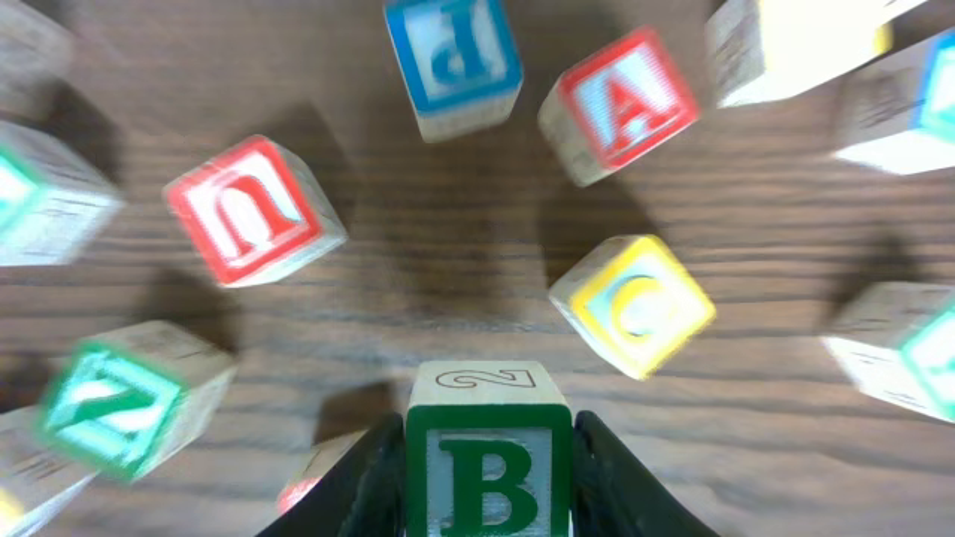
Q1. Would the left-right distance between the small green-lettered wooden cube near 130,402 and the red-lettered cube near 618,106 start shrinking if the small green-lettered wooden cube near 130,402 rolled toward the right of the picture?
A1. yes

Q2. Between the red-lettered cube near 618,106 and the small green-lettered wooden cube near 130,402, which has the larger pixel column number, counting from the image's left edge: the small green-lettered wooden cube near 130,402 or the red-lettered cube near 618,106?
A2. the red-lettered cube

